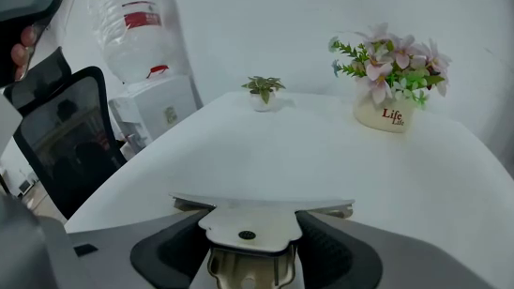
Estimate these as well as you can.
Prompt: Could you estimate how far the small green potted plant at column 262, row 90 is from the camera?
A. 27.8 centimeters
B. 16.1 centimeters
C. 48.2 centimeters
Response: A.

